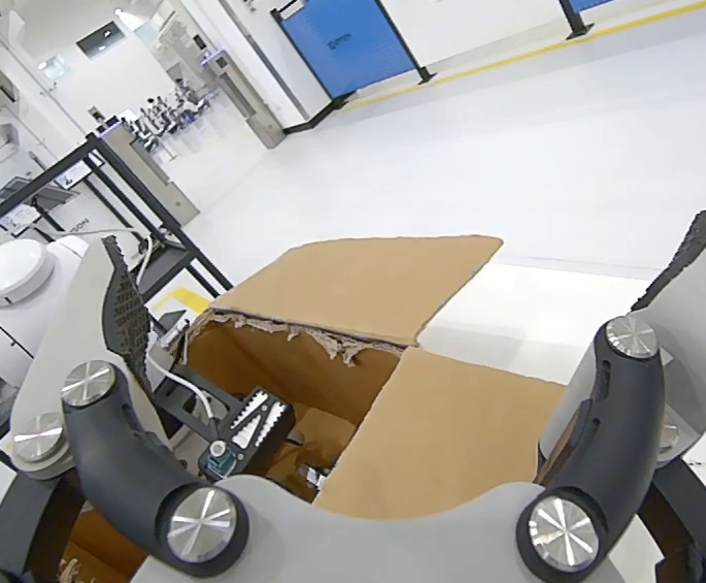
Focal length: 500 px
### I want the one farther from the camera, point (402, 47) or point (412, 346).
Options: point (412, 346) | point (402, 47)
point (402, 47)

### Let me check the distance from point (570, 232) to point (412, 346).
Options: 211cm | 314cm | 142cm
142cm

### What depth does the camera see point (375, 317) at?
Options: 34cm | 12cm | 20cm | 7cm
34cm

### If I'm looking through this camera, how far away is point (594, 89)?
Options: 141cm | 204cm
204cm

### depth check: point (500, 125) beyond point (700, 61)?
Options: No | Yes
Yes

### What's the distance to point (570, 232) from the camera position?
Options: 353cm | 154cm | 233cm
154cm

